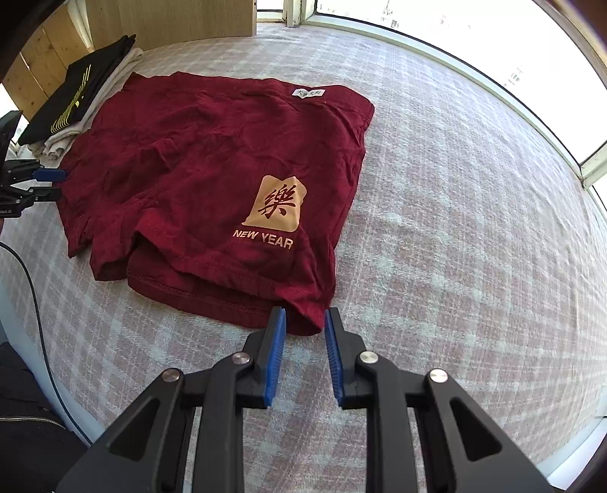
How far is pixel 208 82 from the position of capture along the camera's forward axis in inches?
8.24

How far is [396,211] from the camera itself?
0.168m

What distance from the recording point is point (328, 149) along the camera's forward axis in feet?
0.538

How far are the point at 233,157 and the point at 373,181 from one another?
0.364ft

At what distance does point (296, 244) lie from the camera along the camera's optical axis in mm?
138

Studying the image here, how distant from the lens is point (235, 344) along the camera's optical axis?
0.438 ft

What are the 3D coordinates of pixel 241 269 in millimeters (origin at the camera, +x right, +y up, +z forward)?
(-38, -11, 137)

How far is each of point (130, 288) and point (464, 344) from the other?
0.260 m

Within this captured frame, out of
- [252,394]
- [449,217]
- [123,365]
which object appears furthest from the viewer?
[449,217]

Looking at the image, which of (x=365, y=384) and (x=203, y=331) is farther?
(x=203, y=331)

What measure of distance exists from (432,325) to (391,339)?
0.034 m

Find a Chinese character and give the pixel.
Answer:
[275, 203]

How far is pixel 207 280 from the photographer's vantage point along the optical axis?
13.6 cm

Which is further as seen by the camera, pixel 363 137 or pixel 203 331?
pixel 363 137

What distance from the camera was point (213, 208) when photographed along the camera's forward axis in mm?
151

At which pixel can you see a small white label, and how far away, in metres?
(312,93), 0.194 metres

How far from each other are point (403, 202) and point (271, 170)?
0.344 feet

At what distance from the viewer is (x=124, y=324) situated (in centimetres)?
13.1

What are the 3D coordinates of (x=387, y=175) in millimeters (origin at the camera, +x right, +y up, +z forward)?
(68, 63, 178)
